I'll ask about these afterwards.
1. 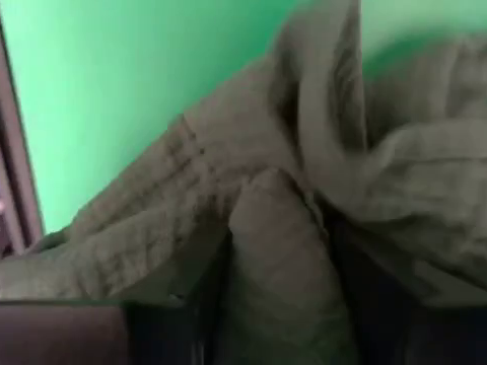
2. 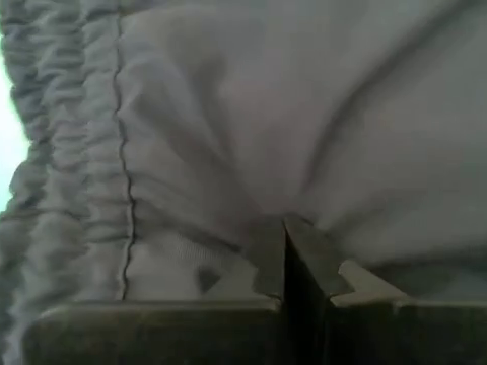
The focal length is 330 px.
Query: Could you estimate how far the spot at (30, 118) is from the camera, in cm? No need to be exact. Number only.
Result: 13
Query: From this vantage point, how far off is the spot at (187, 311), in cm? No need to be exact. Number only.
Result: 3
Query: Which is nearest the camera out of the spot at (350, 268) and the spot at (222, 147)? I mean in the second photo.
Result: spot at (350, 268)
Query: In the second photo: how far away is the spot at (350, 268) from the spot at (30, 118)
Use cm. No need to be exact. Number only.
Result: 14
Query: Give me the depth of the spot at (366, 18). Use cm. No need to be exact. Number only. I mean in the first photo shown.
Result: 10
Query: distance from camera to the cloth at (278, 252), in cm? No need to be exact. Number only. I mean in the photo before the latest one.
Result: 9
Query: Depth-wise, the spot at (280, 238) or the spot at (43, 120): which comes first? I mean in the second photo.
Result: spot at (280, 238)
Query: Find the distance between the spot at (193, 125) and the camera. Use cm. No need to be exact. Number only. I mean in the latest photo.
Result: 12
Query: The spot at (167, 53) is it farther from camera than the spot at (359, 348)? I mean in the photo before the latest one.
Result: Yes.
